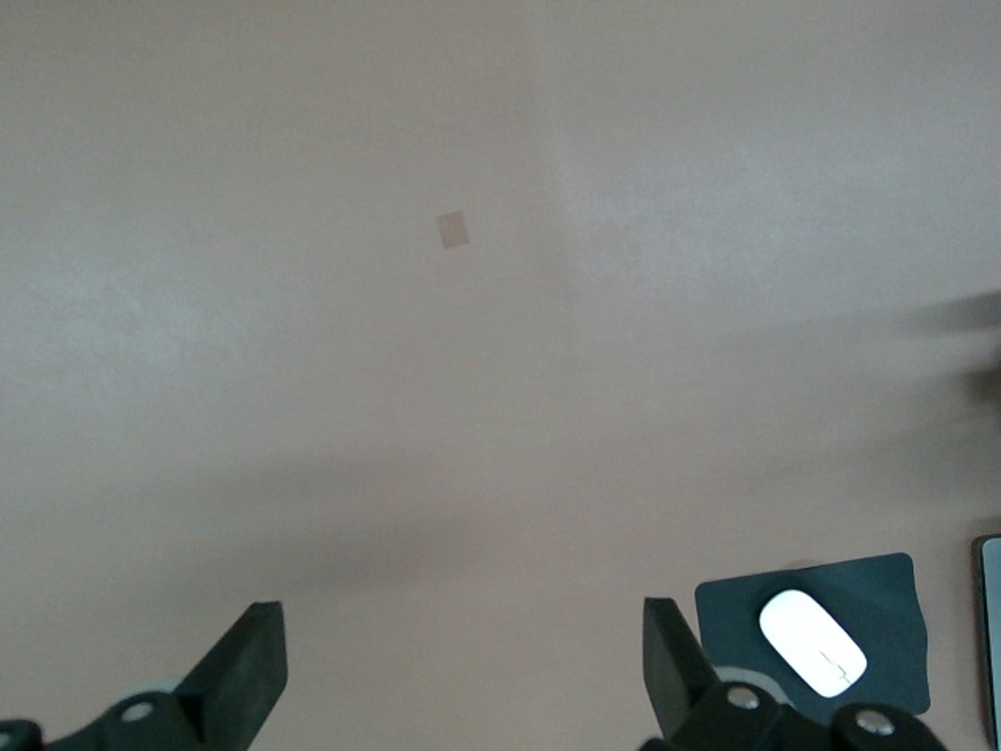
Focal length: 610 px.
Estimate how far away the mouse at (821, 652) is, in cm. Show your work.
Actual size ≈ 10.5 cm
Edges: (769, 600), (851, 682)
Size in the image = √((851 − 769)² + (682 − 600)²) = 116 px
Depth = focal length × actual size / size in the image = 610 × 10.5 / 116 = 55.2 cm
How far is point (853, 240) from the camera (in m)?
0.538
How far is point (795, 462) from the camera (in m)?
0.554
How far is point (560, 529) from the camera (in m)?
0.560
